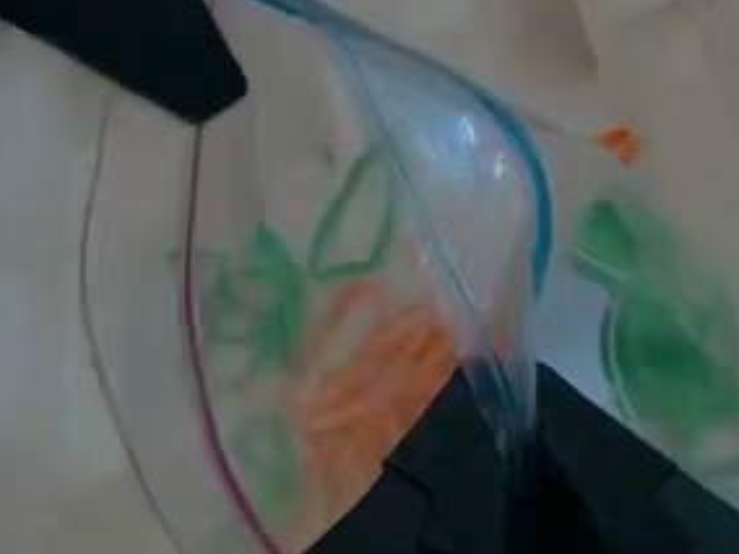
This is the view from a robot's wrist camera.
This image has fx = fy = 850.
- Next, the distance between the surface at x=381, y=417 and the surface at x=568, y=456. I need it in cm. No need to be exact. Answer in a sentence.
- A straight line from the surface at x=381, y=417 to the surface at x=568, y=456 would be 27 centimeters long.
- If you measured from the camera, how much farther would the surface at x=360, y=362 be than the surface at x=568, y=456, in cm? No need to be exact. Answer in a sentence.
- The surface at x=360, y=362 is farther from the camera than the surface at x=568, y=456 by 29 centimeters.
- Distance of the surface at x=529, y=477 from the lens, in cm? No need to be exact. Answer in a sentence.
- From where the picture was taken, the surface at x=529, y=477 is about 8 centimeters away.
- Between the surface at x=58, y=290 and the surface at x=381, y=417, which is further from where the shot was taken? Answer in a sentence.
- For the surface at x=381, y=417 versus the surface at x=58, y=290, the deeper object is the surface at x=58, y=290.
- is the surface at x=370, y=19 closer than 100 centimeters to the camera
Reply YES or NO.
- YES
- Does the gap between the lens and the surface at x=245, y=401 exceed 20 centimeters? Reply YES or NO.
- YES
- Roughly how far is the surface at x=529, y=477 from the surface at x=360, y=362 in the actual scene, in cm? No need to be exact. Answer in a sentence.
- A straight line from the surface at x=529, y=477 to the surface at x=360, y=362 would be 28 centimeters long.
